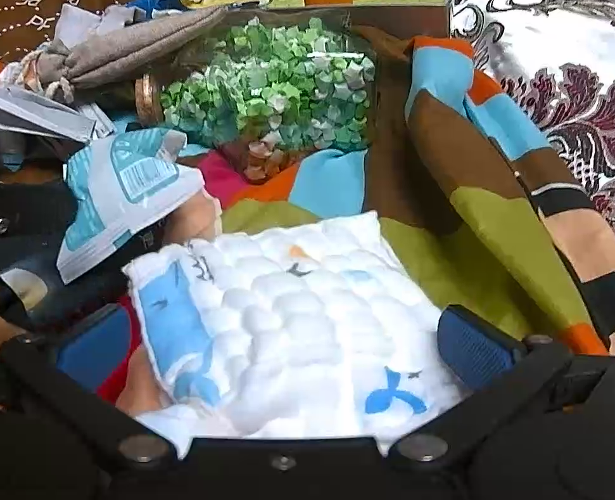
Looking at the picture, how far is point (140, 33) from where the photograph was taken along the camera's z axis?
0.226 m

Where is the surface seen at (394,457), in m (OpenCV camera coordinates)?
(0.012, 0.029, 0.060)

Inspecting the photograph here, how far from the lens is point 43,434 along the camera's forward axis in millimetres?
55

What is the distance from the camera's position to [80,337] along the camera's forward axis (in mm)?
98

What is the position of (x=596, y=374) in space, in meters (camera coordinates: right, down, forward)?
(0.059, 0.026, 0.080)

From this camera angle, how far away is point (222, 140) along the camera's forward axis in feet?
0.754

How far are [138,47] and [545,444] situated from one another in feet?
0.828

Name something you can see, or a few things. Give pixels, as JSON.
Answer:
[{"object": "white quilted cloth", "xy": [289, 317]}]

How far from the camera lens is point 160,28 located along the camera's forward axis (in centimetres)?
22.8

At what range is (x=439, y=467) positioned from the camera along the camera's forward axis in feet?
0.187

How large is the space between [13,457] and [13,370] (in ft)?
0.090

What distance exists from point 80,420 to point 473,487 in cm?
5.6

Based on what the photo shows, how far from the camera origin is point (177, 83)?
0.229 m

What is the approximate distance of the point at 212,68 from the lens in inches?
9.07

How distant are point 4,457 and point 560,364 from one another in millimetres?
96
